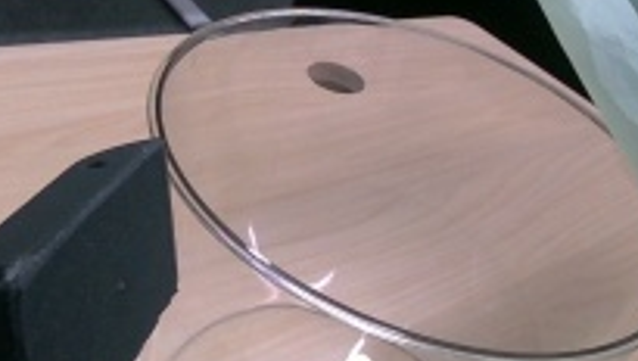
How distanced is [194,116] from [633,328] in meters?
0.135

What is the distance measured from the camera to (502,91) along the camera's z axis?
258mm

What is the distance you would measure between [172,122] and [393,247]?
101 millimetres

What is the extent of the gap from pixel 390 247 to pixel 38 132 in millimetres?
255

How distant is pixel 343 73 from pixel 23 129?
242 mm

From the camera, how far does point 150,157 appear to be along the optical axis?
9.1 centimetres

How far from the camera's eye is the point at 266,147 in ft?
0.778

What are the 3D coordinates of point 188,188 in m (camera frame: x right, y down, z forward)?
(-0.028, 0.001, 0.154)

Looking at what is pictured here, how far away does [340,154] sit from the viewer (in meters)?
0.253

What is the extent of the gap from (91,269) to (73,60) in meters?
0.438

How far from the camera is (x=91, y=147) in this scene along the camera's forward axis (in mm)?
412

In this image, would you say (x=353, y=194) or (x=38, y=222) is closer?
(x=38, y=222)

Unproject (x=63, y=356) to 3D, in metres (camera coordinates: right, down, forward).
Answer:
(-0.026, 0.018, 0.073)

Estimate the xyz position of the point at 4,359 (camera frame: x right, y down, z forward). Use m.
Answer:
(-0.029, 0.016, 0.067)

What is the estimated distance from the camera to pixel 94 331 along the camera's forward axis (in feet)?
0.259

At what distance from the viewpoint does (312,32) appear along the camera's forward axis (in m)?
0.240

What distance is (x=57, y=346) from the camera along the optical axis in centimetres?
7.2

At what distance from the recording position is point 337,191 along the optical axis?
254mm

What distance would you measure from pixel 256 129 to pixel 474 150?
0.274ft
